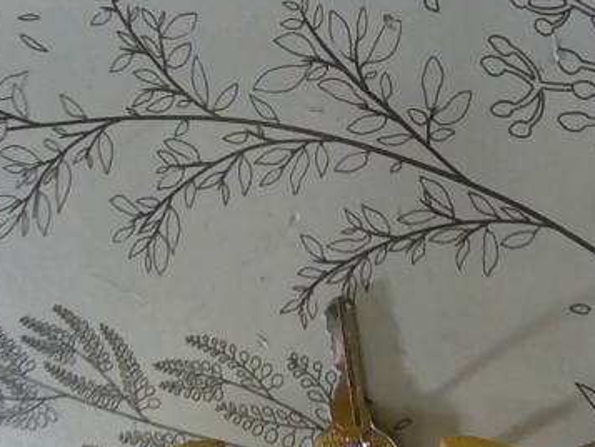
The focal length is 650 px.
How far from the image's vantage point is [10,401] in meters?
0.123

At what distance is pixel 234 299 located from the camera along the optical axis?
11.1 cm

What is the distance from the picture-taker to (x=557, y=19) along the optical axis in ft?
0.316

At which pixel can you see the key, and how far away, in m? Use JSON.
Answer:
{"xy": [352, 411], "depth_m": 0.108}

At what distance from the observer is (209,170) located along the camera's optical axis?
0.110 metres

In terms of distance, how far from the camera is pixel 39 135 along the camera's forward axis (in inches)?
4.59

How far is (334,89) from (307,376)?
4.8cm

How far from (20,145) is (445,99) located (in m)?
0.074

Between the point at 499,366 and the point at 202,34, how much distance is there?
73mm

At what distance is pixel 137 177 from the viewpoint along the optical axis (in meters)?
0.113

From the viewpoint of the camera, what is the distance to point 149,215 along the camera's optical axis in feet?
0.372

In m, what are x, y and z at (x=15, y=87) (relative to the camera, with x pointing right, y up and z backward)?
(-0.050, 0.024, -0.117)

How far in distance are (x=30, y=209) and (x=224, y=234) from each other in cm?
3.6

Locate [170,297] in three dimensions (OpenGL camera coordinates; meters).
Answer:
(-0.022, -0.013, -0.114)

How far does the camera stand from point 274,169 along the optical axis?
108 millimetres
